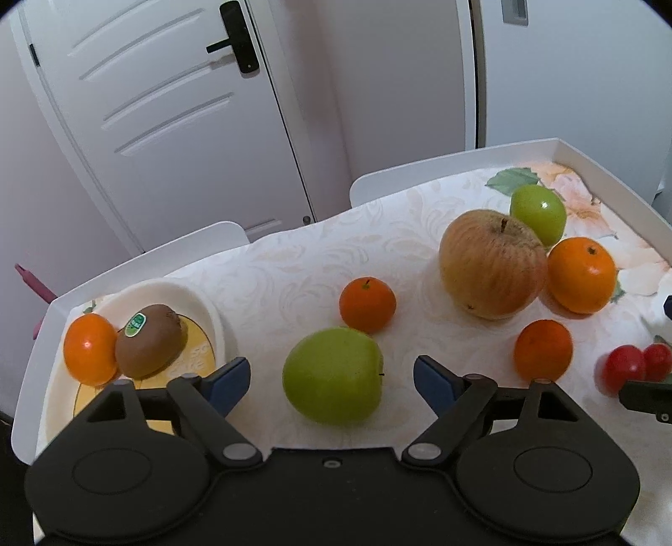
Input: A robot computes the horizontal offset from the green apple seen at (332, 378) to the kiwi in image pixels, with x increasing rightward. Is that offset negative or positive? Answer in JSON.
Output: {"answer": "negative"}
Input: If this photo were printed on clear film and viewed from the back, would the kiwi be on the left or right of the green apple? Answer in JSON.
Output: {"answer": "right"}
